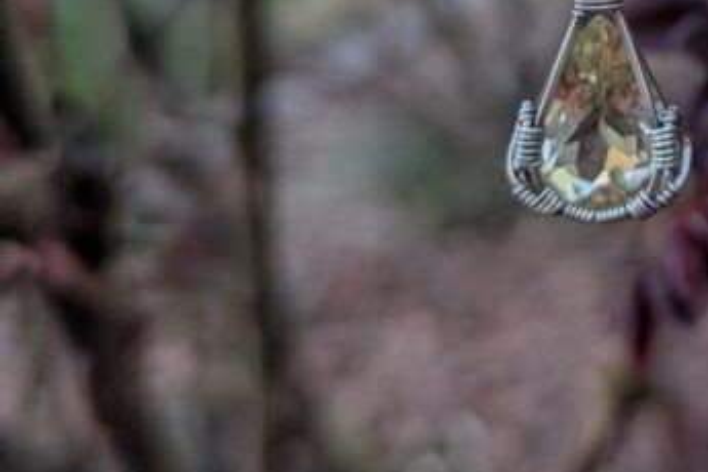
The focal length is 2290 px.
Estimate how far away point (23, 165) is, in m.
0.281
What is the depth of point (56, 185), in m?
0.284
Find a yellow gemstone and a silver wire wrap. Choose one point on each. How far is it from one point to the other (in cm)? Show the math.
Yellow gemstone: pixel (600, 118), depth ≈ 22.5 cm
Silver wire wrap: pixel (534, 115), depth ≈ 22.6 cm
Offset in the image plane ≈ 0.6 cm
Depth offset = 22.6 - 22.5 = 0.1 cm
Total distance = √(offset in the image plane² + depth offset²) = √(0.6² + 0.1²) = 0.6 cm
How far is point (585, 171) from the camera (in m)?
0.225
